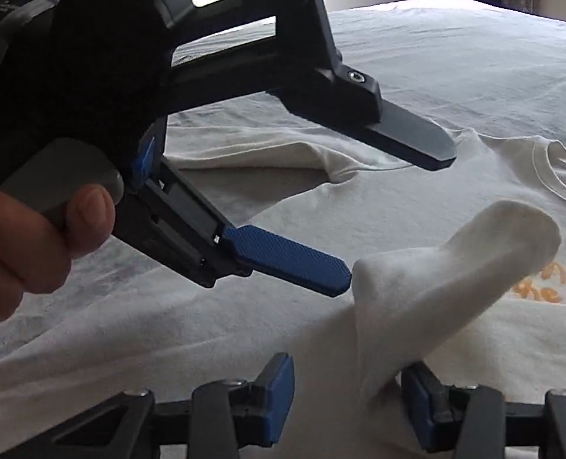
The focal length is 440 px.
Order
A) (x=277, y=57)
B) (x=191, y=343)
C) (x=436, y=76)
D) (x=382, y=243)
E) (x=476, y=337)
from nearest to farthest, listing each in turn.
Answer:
(x=277, y=57)
(x=476, y=337)
(x=191, y=343)
(x=382, y=243)
(x=436, y=76)

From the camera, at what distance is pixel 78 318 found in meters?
0.23

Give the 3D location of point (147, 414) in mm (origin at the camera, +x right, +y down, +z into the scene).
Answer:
(-29, 37, 81)

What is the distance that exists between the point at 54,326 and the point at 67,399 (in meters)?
0.07

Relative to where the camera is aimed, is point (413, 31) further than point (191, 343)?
Yes

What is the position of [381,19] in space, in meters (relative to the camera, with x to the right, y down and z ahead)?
(0.280, -0.650, 1.218)

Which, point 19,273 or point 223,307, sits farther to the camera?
point 223,307

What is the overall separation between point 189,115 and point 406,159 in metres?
0.47

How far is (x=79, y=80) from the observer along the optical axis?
12.9 cm

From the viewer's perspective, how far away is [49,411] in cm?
18.5

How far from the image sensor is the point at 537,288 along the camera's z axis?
20.1 cm

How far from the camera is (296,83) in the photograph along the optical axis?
119mm

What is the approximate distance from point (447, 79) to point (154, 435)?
603mm

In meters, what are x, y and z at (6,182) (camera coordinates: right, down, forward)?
(-0.097, -0.018, 0.131)

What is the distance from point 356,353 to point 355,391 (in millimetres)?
22

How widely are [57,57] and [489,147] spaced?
34.1cm

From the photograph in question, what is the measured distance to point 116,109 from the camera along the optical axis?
13.5cm

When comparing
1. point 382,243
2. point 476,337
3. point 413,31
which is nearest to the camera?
point 476,337

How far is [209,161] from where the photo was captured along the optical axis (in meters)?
0.38

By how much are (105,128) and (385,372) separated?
0.12 m

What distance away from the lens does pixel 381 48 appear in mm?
791

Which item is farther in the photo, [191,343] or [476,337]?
[191,343]

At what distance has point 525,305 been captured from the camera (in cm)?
19.0
